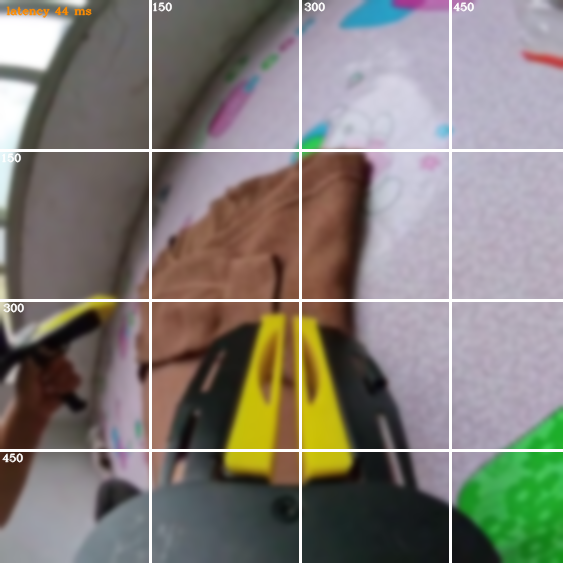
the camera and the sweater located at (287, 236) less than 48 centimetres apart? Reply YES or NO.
YES
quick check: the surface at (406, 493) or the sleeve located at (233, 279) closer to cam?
the surface at (406, 493)
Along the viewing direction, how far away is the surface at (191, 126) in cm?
61.5 centimetres
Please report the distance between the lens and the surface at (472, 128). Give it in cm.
14.4 centimetres
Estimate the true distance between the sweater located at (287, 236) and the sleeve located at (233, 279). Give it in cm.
7.8 centimetres
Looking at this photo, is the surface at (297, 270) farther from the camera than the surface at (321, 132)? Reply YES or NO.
NO
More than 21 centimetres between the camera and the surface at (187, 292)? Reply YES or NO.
YES
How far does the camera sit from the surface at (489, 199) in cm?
13.4 centimetres
